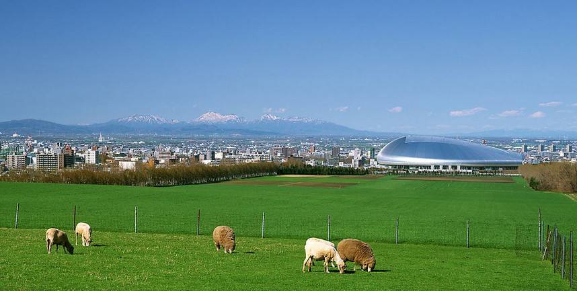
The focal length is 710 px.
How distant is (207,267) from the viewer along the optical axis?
2208 centimetres

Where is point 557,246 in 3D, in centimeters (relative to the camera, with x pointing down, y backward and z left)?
(371, -2622, -988)

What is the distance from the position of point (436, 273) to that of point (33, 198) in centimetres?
4781

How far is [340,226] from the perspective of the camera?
137 ft

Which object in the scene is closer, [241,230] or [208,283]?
[208,283]

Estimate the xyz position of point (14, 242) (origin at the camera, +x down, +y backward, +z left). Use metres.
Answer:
(3.67, -26.86, 10.32)

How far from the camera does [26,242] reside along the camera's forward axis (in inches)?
1073

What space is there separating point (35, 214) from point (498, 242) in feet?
93.8

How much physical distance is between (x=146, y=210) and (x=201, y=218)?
7212 mm

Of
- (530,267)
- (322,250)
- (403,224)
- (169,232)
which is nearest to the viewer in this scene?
(322,250)

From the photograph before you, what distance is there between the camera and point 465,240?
117ft

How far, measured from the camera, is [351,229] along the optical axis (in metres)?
40.2

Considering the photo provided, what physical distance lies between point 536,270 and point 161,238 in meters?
15.6

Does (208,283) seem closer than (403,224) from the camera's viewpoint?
Yes

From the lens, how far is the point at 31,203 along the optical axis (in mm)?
55438

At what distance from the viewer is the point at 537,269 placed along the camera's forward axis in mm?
25016

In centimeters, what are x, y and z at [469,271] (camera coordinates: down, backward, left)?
(423, -2400, -608)

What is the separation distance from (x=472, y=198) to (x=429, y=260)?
5479 cm

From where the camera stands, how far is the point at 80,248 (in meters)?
25.9

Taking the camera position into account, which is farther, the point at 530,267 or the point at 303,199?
the point at 303,199

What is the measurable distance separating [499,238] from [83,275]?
24.3 m

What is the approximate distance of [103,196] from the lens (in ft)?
225

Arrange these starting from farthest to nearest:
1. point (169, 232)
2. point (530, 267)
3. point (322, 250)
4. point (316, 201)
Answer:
point (316, 201) > point (169, 232) > point (530, 267) > point (322, 250)
